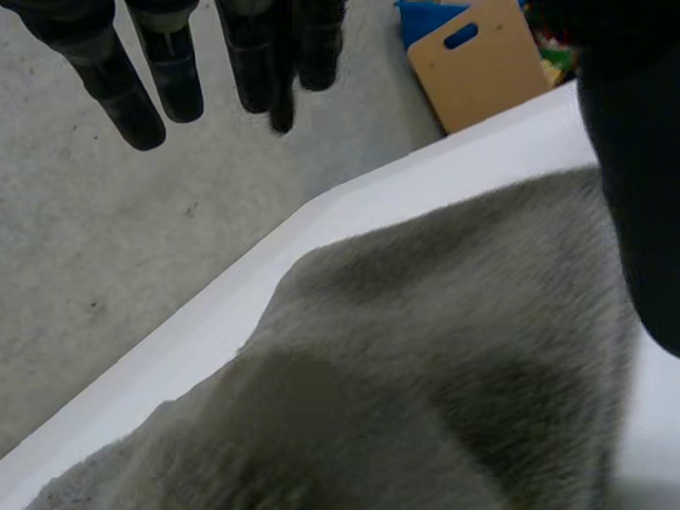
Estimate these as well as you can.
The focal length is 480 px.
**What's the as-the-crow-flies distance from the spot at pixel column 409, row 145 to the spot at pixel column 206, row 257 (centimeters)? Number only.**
65.6

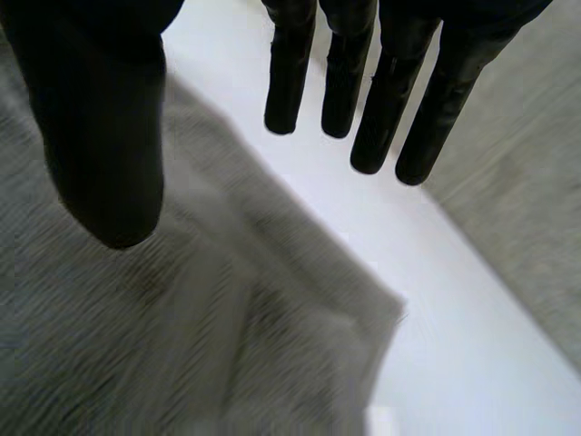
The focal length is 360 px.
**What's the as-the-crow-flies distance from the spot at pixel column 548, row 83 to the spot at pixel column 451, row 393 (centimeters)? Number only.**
44.4

